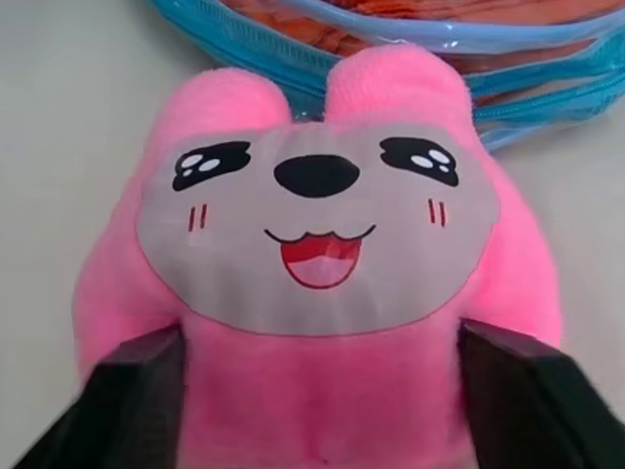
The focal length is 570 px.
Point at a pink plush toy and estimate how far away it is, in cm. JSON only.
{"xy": [320, 256], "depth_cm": 9.1}
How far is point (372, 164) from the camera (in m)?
0.102
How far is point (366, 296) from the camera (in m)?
0.089
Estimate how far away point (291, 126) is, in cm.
11.3
